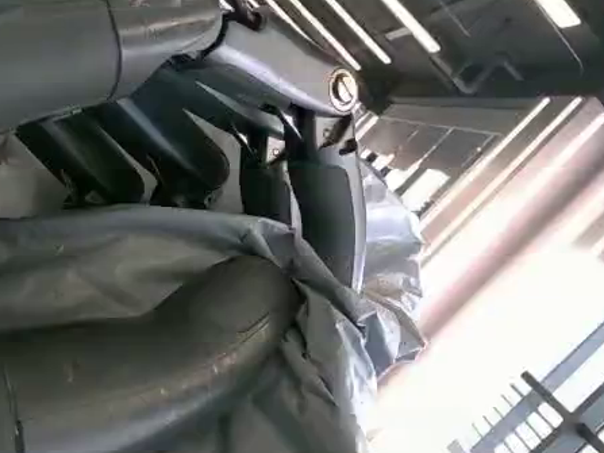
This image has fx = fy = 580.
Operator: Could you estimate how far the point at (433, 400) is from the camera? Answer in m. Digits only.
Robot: 3.27
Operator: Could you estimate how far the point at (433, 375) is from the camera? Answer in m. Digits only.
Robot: 3.27
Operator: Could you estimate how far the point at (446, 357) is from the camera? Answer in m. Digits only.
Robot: 3.27
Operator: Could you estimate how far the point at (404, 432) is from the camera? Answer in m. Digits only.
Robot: 3.27
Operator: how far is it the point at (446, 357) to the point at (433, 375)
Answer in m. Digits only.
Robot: 0.12
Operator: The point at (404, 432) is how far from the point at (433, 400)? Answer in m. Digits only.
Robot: 0.24
